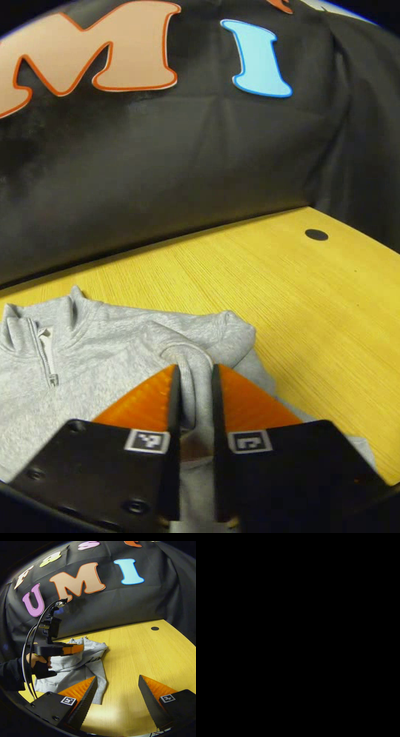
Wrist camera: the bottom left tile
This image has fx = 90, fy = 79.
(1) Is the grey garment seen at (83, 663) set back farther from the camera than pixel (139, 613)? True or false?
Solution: False.
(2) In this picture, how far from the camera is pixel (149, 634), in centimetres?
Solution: 45.5cm.
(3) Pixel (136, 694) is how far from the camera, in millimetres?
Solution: 204mm.
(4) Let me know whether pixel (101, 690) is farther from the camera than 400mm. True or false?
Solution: False.
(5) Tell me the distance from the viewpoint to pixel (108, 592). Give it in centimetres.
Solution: 53.7cm.
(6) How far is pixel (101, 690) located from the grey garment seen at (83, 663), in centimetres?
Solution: 16.5cm.
